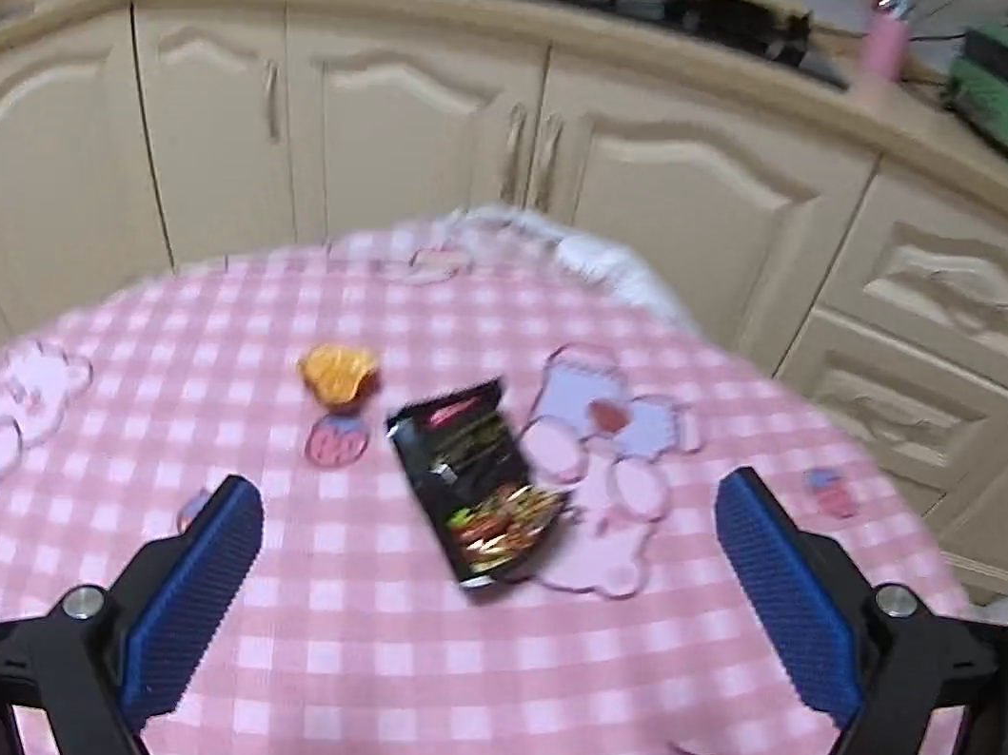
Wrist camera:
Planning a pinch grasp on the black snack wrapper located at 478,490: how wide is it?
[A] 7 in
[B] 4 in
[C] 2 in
[C]
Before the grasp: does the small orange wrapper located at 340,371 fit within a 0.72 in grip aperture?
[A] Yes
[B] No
[B]
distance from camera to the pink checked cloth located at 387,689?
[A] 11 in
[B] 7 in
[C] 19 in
[B]
